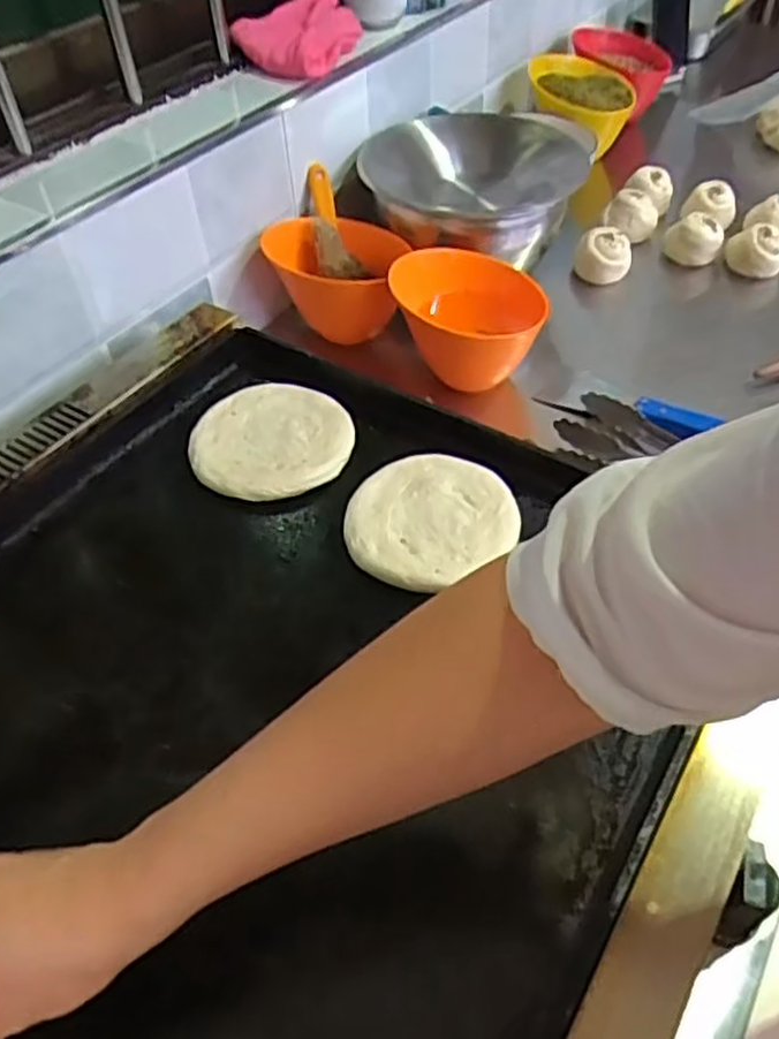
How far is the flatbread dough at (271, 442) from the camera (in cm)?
64.4
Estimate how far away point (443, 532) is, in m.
0.585
